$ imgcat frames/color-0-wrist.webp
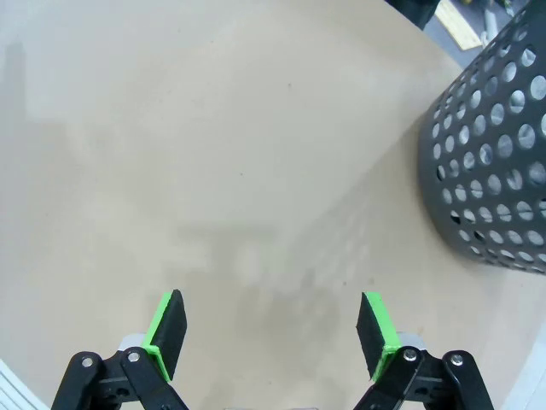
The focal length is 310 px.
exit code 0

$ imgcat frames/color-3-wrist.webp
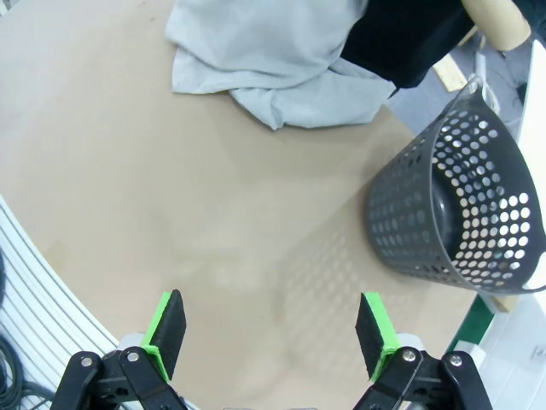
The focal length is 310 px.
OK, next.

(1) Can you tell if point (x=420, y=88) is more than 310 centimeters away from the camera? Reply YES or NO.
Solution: NO.
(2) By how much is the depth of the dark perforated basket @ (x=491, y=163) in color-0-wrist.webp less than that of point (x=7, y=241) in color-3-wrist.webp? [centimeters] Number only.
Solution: 17
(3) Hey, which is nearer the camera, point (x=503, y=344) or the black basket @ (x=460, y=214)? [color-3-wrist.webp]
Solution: black basket @ (x=460, y=214)
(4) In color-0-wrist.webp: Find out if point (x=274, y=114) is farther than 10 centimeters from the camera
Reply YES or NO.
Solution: YES.
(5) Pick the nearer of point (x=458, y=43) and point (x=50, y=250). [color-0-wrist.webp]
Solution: point (x=50, y=250)
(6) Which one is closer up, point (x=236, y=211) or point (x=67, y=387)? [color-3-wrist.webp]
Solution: point (x=67, y=387)
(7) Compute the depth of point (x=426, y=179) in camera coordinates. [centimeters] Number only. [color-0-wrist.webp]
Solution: 27
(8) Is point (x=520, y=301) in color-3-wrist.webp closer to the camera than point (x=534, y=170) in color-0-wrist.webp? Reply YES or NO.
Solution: NO.
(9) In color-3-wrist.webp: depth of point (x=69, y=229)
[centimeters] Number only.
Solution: 38
